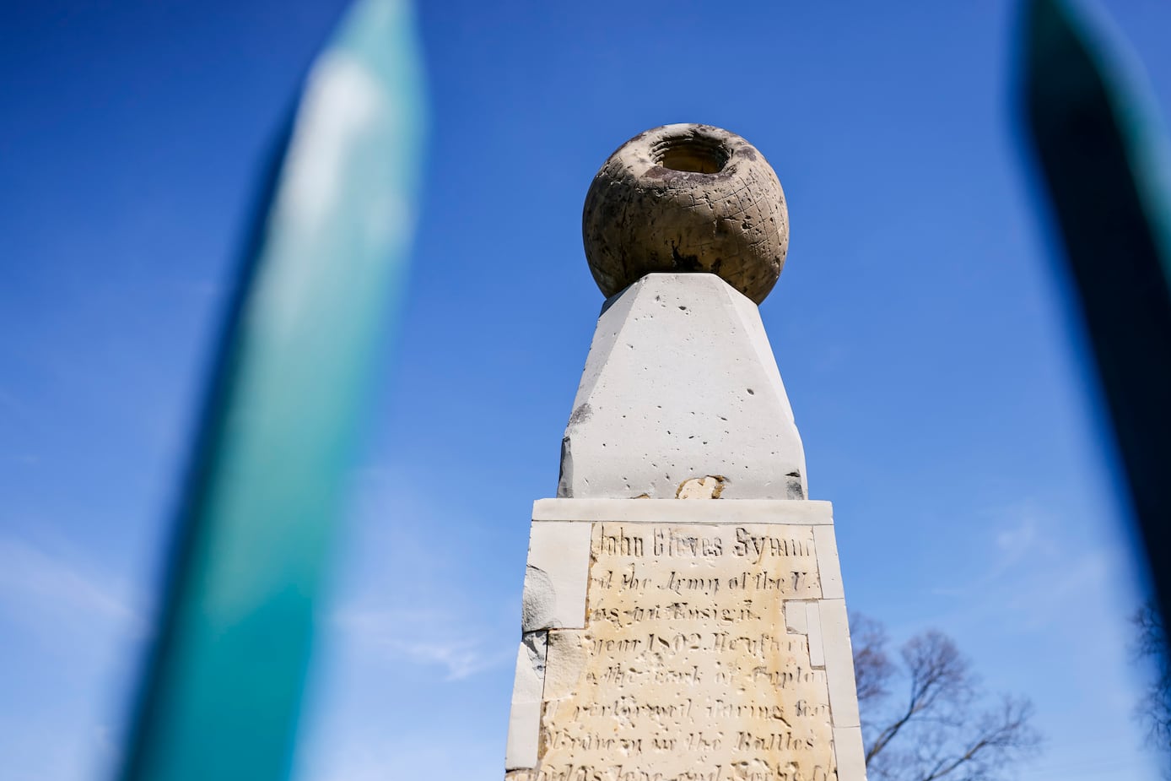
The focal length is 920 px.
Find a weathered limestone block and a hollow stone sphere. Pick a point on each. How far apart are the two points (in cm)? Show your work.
Weathered limestone block: pixel (682, 401), depth ≈ 169.8 cm
Hollow stone sphere: pixel (685, 211), depth ≈ 182.0 cm
Difference in the image plane ≈ 38.1 cm
Depth difference = 182.0 - 169.8 = 12.2 cm
Distance = sqrt(difference in the image plane^2 + depth difference^2) = sqrt(38.1^2 + 12.2^2) = 40.0 cm
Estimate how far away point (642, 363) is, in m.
1.741
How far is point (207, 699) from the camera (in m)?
0.604
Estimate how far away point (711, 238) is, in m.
1.851
